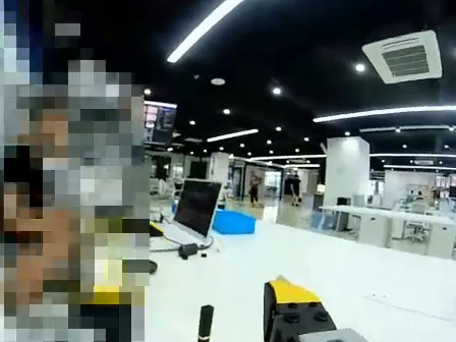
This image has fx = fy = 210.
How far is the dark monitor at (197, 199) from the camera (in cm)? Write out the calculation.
Physical size ≈ 23.8 cm
Edges: (189, 232), (203, 180)
Apparent size = √((203 − 189)² + (232 − 180)²) = 54 px
Depth = focal length × physical size ÷ apparent size = 210 × 23.8 ÷ 54 = 92.6 cm
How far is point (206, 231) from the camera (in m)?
0.809
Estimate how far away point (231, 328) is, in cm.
32.6
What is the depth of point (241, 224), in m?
1.123
